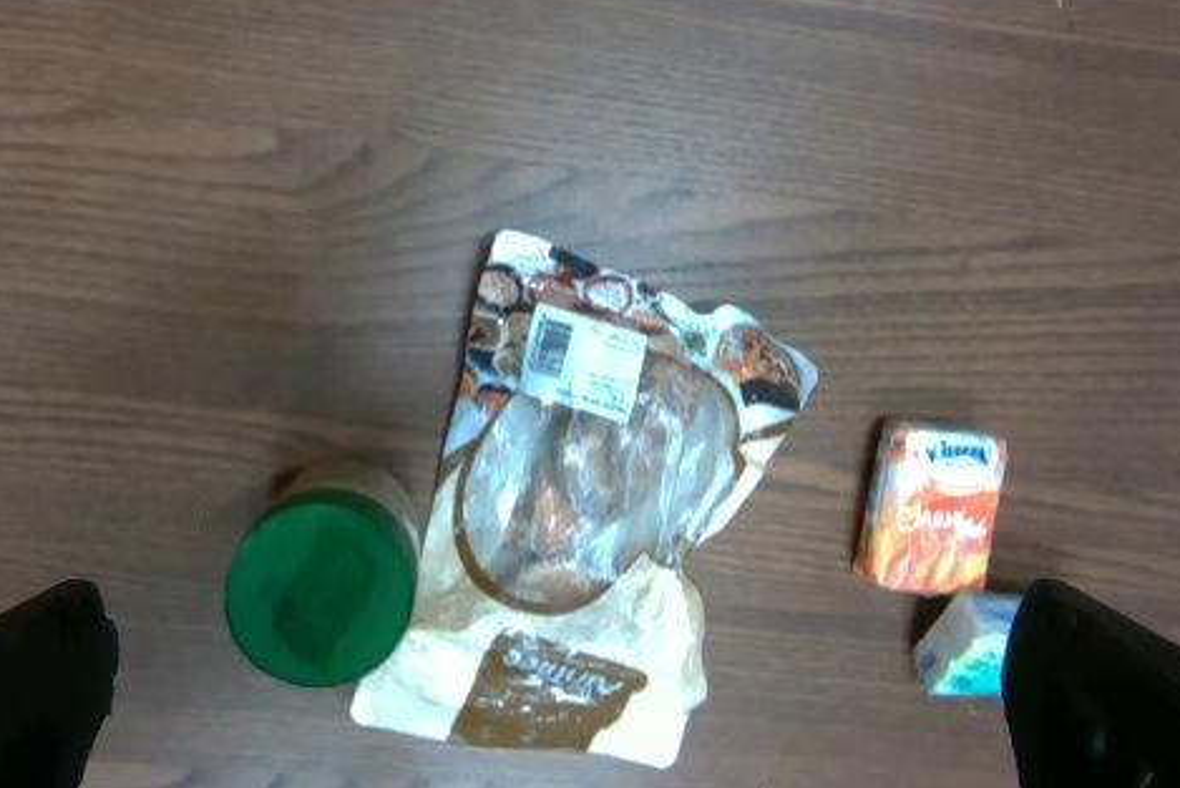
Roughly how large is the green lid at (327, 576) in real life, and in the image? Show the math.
Actual size ≈ 6.7 cm
Endpoints: (278, 675), (366, 500)
Size in pixels = √((366 - 278)² + (675 - 500)²) = 196 px
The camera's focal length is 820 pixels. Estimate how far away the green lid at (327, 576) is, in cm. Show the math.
Distance = focal length × actual size / size in pixels = 820 × 6.7 / 196 = 28.0 cm
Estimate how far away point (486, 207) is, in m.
0.367
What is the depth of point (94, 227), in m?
0.350
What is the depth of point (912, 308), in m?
0.390
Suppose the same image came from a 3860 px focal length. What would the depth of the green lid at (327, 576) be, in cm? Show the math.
Distance = focal length × actual size / size in pixels = 3860 × 6.7 / 196 = 131.9 cm
